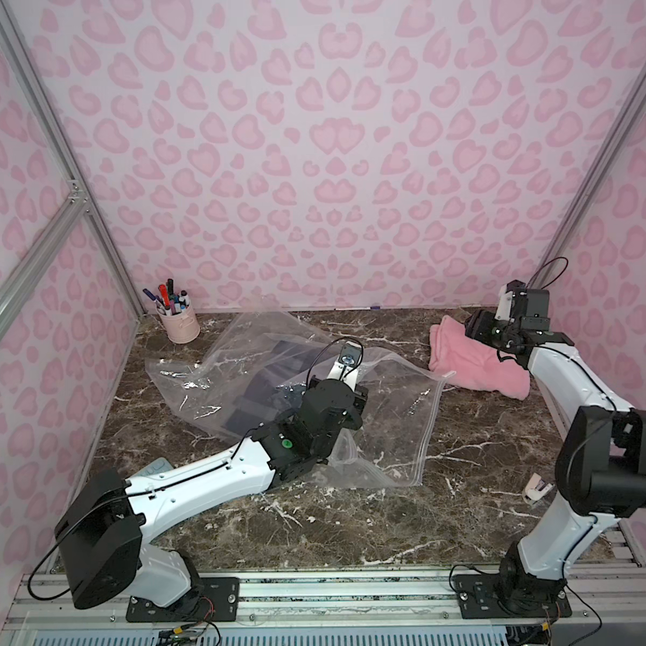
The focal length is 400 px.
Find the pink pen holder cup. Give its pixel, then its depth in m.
(184, 326), 1.104 m
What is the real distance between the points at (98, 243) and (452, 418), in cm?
100.8
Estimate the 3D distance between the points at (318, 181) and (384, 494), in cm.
73.9
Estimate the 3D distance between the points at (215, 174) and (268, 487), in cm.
74.1
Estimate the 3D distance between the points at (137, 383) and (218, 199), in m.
0.53
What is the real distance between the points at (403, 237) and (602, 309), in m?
0.51
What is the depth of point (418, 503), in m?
0.87
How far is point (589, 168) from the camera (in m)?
0.94
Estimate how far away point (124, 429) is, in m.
0.99
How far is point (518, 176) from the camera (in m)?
0.95
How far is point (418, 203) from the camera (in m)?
1.01
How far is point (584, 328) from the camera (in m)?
1.02
